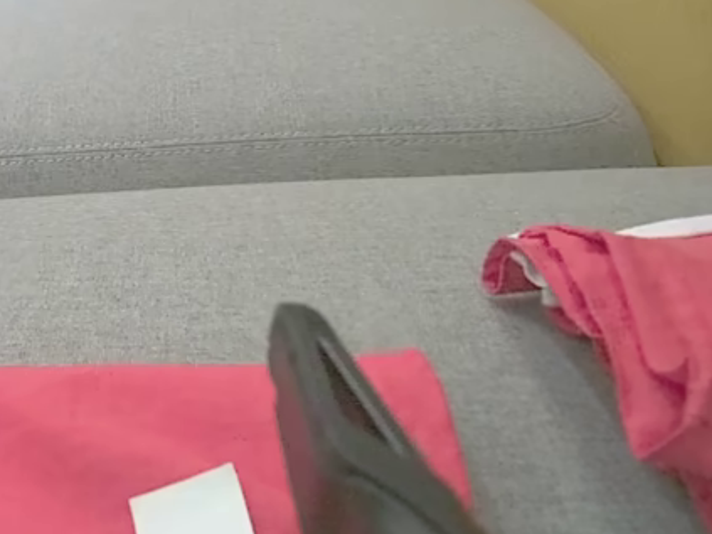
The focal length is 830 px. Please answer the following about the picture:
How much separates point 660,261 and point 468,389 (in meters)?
0.060

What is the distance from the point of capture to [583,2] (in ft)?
2.483

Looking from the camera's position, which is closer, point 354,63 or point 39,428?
point 39,428

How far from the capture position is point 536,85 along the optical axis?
59.7 centimetres

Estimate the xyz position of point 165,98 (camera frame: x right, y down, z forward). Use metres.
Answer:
(-0.125, -0.115, 0.553)

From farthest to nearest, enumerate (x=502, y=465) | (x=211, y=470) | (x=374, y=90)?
(x=374, y=90), (x=502, y=465), (x=211, y=470)

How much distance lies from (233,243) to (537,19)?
451 mm

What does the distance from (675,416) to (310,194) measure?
0.223 meters

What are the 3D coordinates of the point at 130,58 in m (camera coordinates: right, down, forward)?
(-0.160, -0.154, 0.588)

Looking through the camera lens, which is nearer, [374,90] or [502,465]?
[502,465]

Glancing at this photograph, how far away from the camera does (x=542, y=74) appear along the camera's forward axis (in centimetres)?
60.9

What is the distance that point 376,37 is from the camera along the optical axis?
62.3 centimetres

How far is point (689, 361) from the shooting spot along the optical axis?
206mm

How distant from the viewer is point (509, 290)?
0.999 ft

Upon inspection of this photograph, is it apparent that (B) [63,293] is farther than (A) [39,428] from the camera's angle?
Yes

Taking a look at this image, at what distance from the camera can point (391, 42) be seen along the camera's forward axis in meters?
0.622

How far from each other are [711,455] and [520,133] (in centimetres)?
39.1

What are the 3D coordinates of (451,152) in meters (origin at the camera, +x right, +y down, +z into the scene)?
(0.056, -0.071, 0.558)

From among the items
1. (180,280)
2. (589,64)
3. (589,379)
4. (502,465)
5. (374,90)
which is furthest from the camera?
(589,64)

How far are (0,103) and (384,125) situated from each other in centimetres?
26.1

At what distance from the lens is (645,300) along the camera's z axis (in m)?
0.235

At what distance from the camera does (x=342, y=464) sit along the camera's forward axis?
0.085 meters

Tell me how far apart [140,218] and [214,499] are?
20.6 cm
